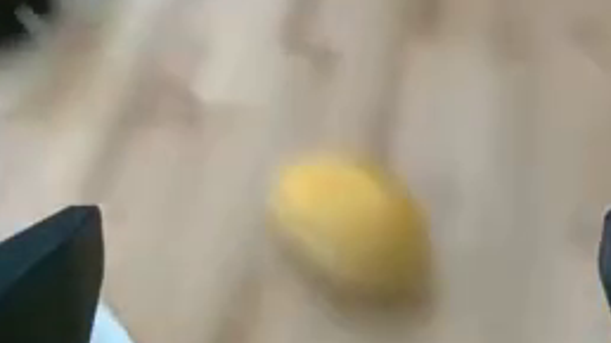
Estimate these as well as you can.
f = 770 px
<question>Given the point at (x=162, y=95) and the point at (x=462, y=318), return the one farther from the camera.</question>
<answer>Farther: the point at (x=162, y=95)</answer>
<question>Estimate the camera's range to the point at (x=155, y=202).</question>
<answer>Maybe 45.9 centimetres.</answer>
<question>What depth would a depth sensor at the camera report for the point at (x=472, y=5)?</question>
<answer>It's roughly 51.4 centimetres from the lens.</answer>
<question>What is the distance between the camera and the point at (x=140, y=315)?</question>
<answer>40.7 centimetres.</answer>
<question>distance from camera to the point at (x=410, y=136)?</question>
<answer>The camera is 44.9 centimetres from the point at (x=410, y=136).</answer>
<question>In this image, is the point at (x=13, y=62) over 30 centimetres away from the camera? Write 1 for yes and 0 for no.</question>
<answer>1</answer>
